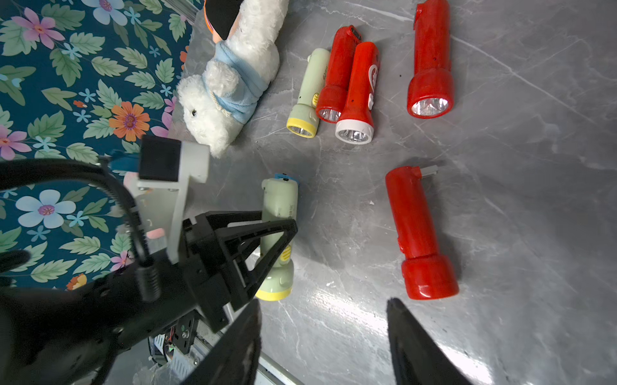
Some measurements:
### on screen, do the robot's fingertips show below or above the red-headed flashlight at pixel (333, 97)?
below

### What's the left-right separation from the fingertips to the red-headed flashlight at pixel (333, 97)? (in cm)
1.6 cm to the right

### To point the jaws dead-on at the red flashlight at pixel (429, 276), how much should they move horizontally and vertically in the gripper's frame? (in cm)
9.8 cm to the right / 6.5 cm down

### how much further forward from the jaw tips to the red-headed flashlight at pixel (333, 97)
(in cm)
23.9 cm

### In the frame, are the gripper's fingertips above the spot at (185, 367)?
yes

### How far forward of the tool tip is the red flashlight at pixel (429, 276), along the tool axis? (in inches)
3.1 in

